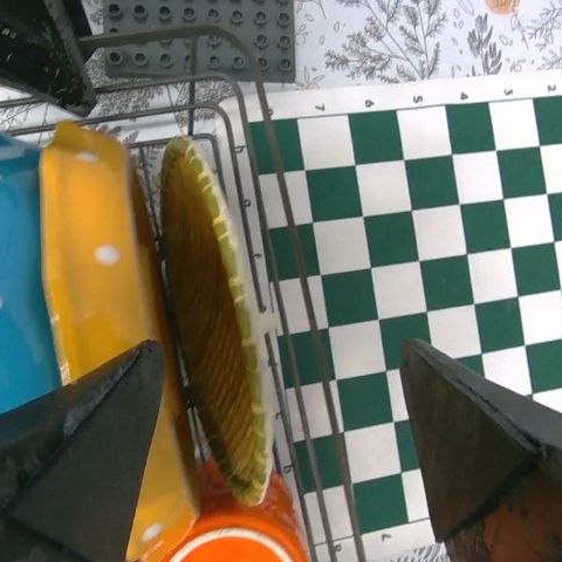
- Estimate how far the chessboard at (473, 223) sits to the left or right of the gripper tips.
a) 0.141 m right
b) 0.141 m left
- a
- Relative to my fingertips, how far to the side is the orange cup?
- 0.020 m left
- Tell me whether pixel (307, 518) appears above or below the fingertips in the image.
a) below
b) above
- a
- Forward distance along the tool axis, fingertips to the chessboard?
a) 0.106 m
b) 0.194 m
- b
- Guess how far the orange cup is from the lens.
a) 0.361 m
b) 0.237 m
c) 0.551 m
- b
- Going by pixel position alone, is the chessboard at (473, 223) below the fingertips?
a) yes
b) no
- b
